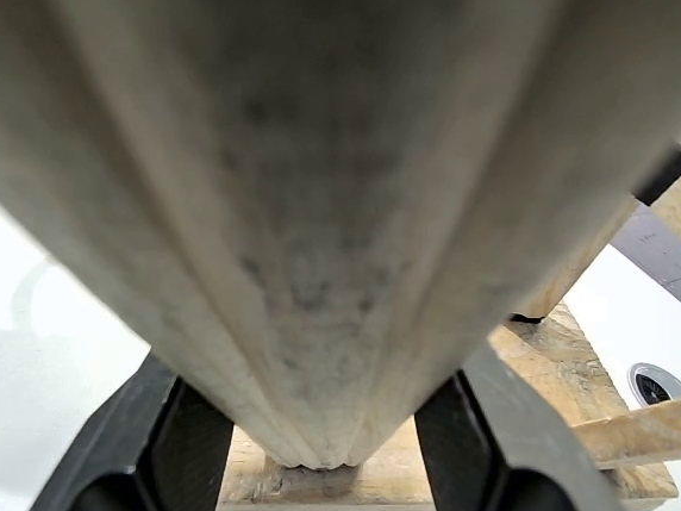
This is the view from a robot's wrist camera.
### Which of the spot at pixel [142, 378] and the spot at pixel [323, 510] is at the front, depth-wise?
The spot at pixel [142, 378].

### How far off is the spot at pixel [245, 498] from whoever took this picture? Round it.
0.11 metres.

### If you measured straight from the spot at pixel [142, 378] to the spot at pixel [453, 250] with a ruler, what would you get? Round it.
0.06 metres.

### What's the depth of the spot at pixel [574, 329] in this frame? Round it.
0.24 metres.

### From the spot at pixel [245, 498], how far is the spot at pixel [574, 329]? Round it.
0.22 metres.

### which is deeper the spot at pixel [32, 316] or the spot at pixel [236, 63]
The spot at pixel [32, 316].

